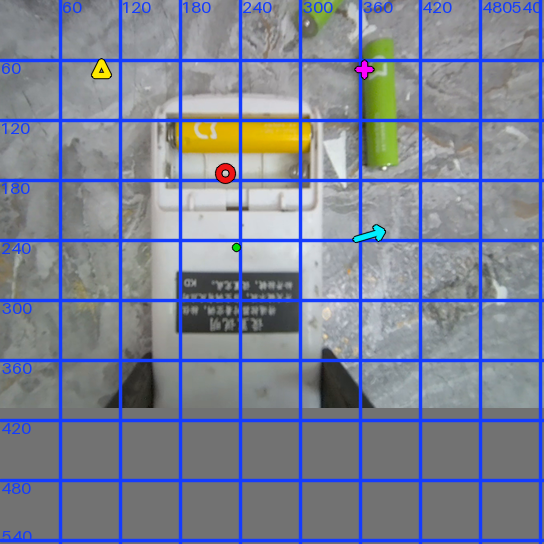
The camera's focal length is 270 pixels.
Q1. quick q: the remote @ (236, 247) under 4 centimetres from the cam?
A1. no

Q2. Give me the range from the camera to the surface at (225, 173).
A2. 9.1 centimetres

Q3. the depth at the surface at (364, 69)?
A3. 11.0 centimetres

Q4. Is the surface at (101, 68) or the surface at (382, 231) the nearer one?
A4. the surface at (101, 68)

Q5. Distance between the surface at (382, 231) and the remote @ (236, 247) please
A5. 6.6 centimetres

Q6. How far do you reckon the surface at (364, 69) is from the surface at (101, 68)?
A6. 9.5 centimetres

